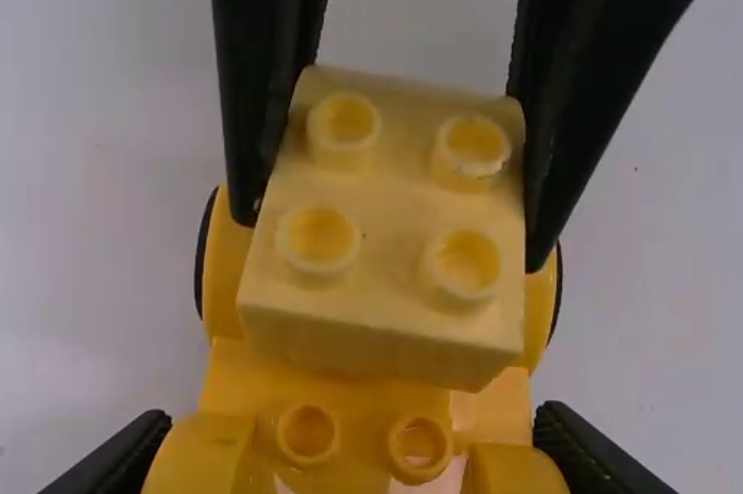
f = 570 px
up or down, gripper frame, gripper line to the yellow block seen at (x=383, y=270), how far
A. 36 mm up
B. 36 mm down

A

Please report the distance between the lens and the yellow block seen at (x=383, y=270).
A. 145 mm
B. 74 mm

B

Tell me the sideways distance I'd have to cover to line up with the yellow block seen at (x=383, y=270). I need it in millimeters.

4 mm right

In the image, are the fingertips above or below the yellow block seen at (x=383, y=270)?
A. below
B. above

A

